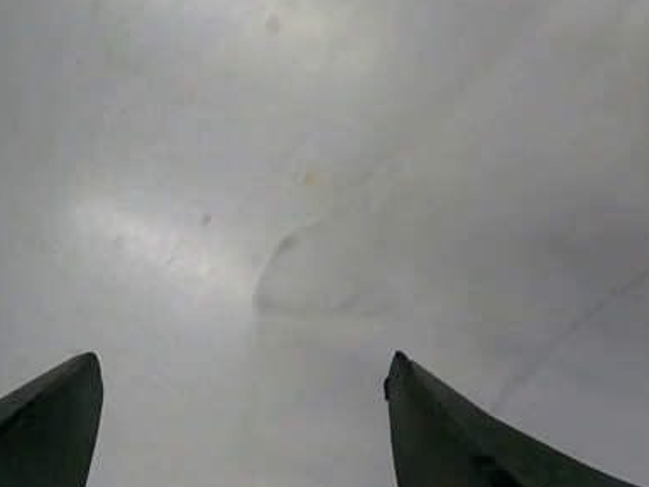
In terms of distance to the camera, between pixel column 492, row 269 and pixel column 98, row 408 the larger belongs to pixel column 492, row 269.
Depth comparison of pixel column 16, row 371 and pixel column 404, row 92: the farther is pixel column 16, row 371.
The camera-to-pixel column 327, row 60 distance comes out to 24 centimeters.
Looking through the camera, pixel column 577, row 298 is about 24 centimeters away.
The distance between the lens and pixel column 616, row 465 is 25 centimeters.
